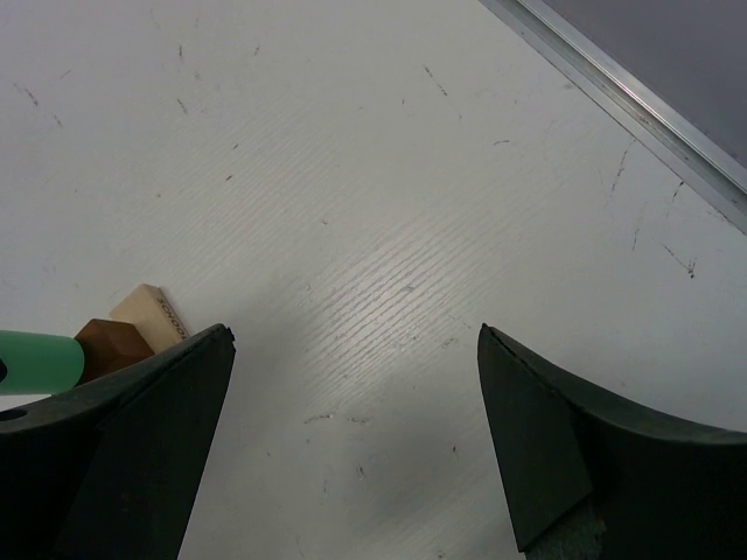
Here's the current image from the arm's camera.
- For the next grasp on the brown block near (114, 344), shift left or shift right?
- left
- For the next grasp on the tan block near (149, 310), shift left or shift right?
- left
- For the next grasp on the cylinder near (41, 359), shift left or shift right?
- left
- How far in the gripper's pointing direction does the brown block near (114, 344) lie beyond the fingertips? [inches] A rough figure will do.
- around 2 in
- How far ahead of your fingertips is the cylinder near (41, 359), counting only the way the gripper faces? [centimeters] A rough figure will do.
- around 2 cm
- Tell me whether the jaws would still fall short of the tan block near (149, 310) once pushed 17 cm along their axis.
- no
